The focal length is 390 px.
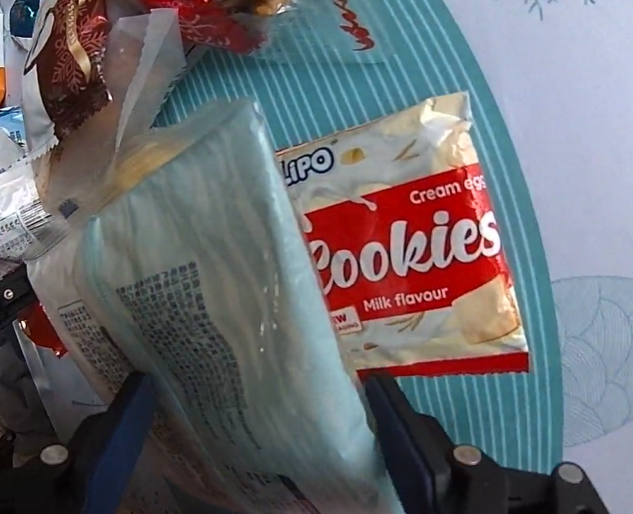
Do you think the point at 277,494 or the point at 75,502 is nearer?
the point at 75,502

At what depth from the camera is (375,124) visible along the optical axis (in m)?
0.098

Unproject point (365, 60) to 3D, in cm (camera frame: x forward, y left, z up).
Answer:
(10.7, -1.7, 6.0)

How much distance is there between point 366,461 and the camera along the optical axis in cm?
8.8

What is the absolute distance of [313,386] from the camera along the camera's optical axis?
0.079 metres

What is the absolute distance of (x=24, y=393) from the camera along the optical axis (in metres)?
0.570

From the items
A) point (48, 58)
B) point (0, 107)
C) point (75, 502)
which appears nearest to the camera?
point (75, 502)

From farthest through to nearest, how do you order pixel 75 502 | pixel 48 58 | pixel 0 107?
pixel 0 107 > pixel 48 58 > pixel 75 502

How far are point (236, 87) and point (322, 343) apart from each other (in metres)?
0.100

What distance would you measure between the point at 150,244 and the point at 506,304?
9.4 centimetres

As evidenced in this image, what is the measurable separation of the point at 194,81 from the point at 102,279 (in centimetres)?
8.8

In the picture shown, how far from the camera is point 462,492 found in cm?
6.5

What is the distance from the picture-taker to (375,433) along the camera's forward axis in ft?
0.302

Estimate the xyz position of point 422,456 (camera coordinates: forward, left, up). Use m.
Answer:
(0.075, -0.025, -0.043)

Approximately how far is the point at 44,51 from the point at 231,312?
101 millimetres

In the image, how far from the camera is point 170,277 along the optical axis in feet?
0.285

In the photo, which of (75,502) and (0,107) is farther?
(0,107)

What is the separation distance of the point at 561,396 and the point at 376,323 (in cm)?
6.7

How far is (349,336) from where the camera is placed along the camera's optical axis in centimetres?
11.5

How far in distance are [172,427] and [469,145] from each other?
12.6 cm

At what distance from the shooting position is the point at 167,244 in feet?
0.278

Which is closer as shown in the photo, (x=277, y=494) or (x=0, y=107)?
(x=277, y=494)

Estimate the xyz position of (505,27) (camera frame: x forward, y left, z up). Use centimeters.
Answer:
(8.6, -5.6, 6.5)
